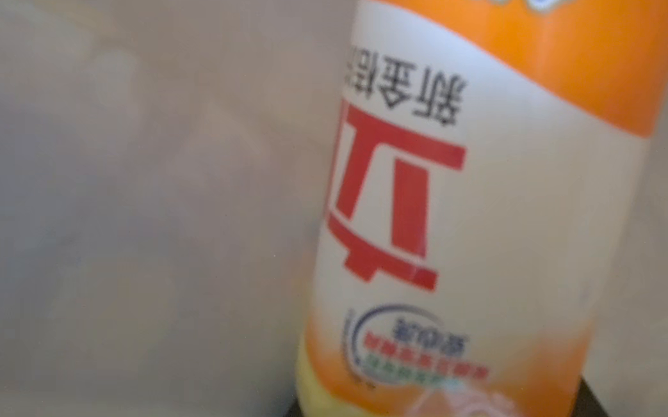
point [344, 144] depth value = 3 inches.
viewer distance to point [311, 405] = 3 inches.
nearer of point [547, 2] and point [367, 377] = Point [547, 2].
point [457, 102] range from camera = 2 inches.
